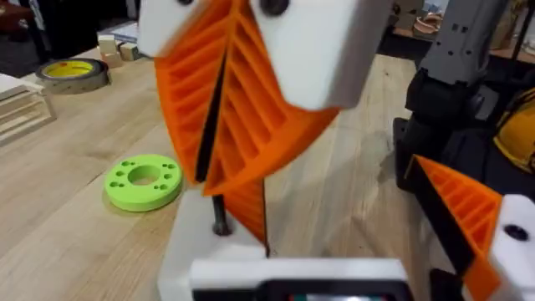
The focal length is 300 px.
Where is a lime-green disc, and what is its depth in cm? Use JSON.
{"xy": [144, 179], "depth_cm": 39.1}
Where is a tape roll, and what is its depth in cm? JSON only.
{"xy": [71, 75], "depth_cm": 57.4}
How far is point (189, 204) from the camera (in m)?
0.120
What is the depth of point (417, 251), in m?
0.344
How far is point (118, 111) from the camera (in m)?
0.516
